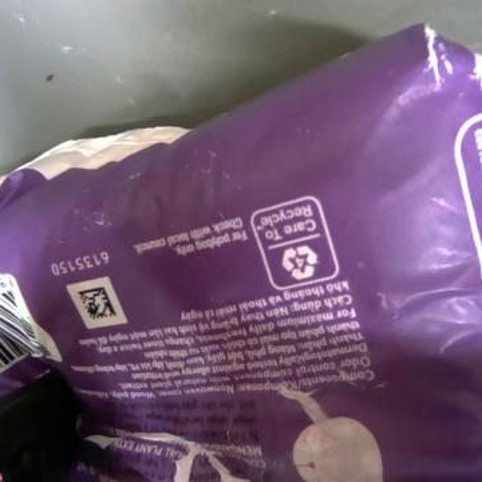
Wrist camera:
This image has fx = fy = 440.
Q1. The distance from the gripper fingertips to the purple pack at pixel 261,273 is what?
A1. Approximately 4.4 centimetres.

